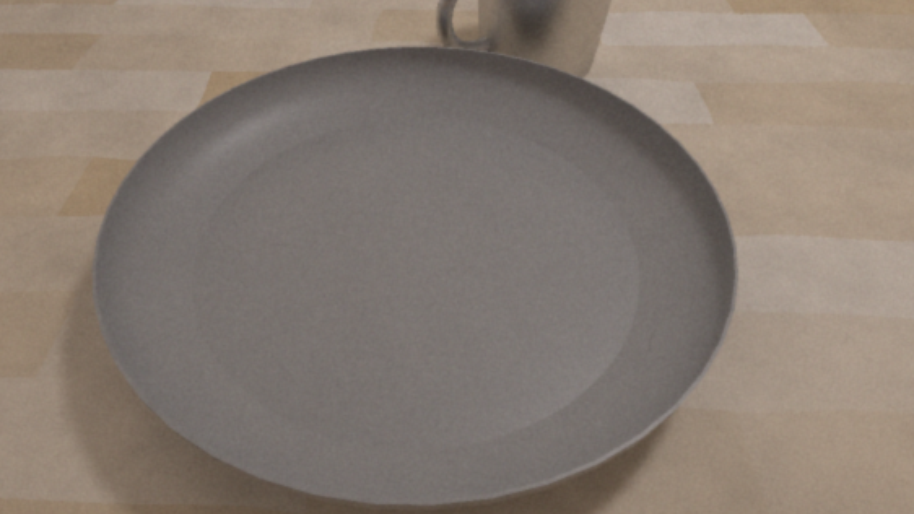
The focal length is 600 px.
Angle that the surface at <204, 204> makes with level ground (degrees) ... 24°
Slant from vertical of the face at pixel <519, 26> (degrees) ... 3°
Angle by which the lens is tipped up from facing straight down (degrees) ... 43°
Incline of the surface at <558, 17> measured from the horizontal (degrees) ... 87°
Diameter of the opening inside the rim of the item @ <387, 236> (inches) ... 10.2 inches
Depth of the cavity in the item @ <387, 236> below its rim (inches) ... 1.1 inches
